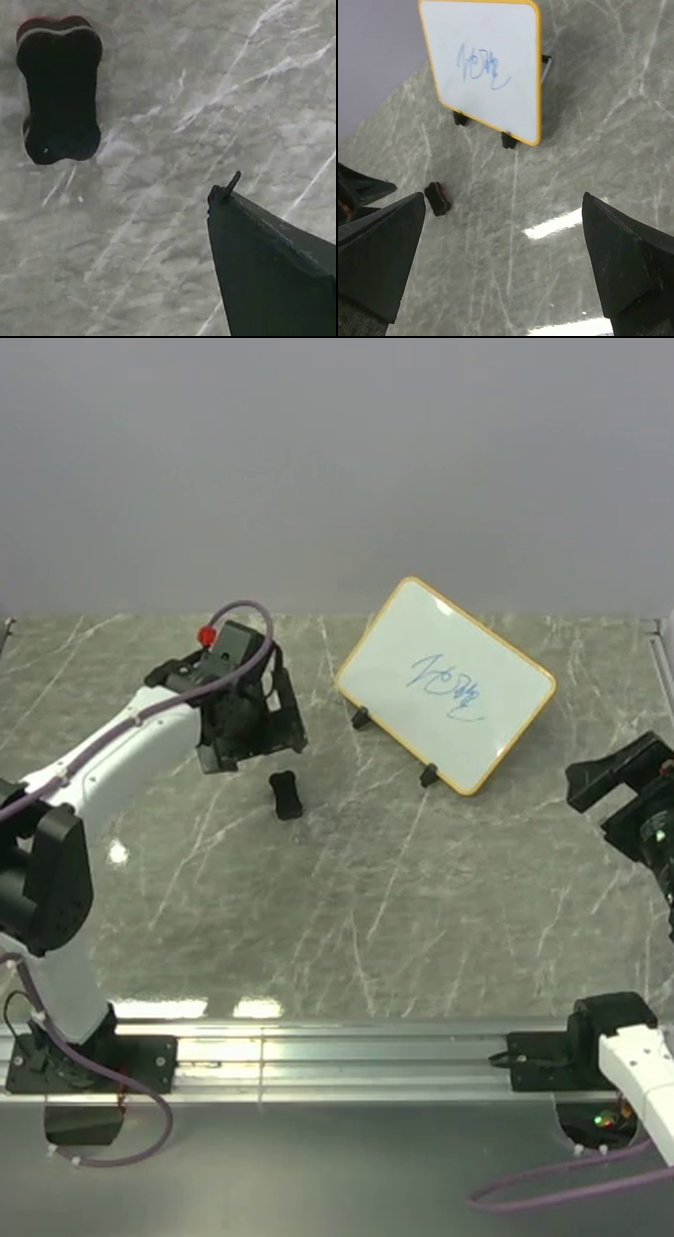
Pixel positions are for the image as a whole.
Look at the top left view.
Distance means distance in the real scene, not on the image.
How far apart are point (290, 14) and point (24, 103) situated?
0.16 m

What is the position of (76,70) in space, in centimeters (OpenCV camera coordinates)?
(-4.2, -4.5, 22.3)

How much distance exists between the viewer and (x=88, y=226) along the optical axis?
0.29 meters

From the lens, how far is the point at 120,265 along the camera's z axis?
31.8cm

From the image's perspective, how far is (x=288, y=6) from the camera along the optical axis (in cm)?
28.4

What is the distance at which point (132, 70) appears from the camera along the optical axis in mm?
263

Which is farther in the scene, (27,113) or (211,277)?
(211,277)

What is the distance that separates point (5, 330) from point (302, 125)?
0.23 metres

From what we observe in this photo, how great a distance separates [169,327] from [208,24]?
0.694 ft

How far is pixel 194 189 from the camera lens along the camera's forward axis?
314mm

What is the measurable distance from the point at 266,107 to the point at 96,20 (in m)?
0.12

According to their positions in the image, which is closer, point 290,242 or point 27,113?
point 290,242

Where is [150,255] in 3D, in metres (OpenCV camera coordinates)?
(-0.012, 0.056, 0.324)

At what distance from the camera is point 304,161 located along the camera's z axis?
1.115 ft

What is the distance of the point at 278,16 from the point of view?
0.933 feet

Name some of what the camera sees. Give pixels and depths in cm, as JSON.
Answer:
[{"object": "eraser", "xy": [58, 90], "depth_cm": 22.4}]

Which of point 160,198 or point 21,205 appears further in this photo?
point 160,198

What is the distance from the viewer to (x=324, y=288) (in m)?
0.08
